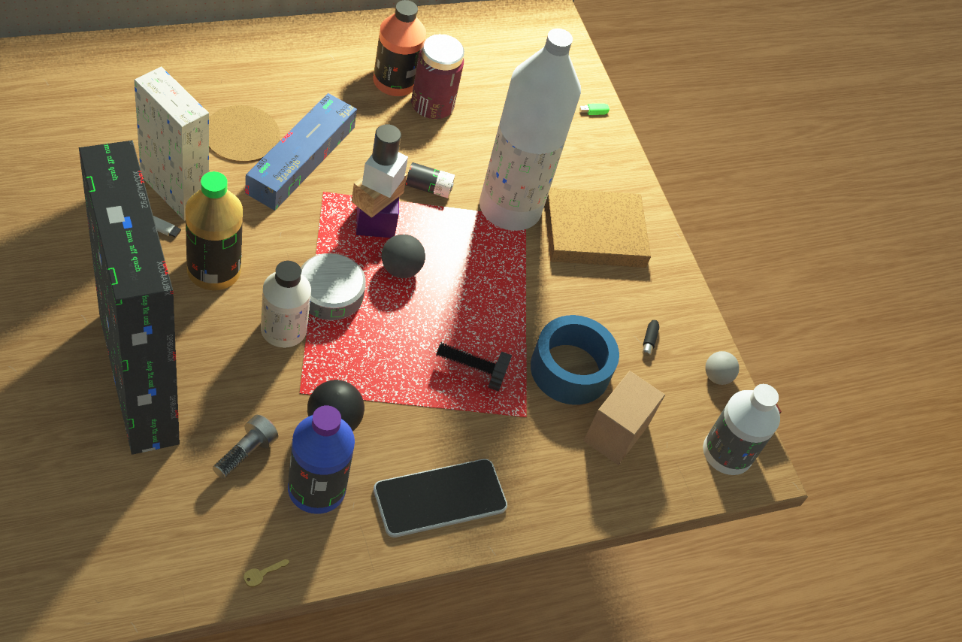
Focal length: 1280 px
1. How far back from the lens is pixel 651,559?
8.1 feet.
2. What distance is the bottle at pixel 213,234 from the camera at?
5.0 feet.
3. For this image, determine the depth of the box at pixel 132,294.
4.0 feet.
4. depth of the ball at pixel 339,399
4.8 feet.
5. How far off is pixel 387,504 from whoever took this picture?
4.8 feet.
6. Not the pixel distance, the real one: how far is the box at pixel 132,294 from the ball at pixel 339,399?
1.1 feet.
